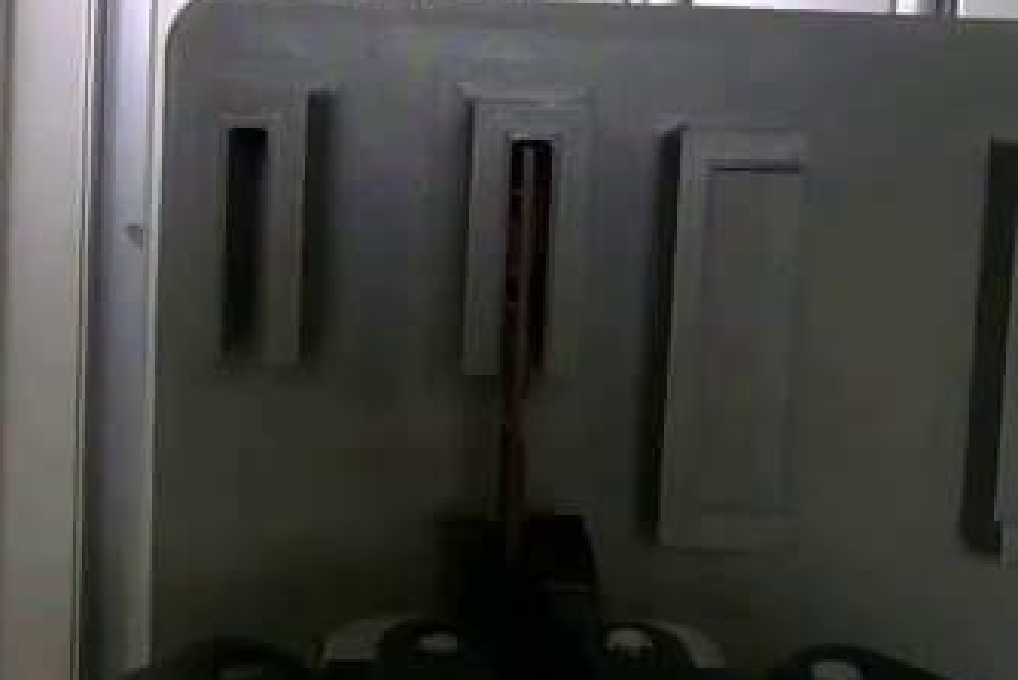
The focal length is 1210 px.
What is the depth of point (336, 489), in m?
0.176
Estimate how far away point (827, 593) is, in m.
0.176
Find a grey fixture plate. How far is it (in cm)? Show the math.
Pixel: (784, 486)
Opposite edges: (765, 663), (794, 14)
Span in pixels = √((794 − 765)² + (663 − 14)²) = 650 px
True span ≈ 9.5 cm
Distance = focal length × true span ÷ span in pixels = 1210 × 9.5 ÷ 650 = 17.7 cm
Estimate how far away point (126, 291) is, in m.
0.184
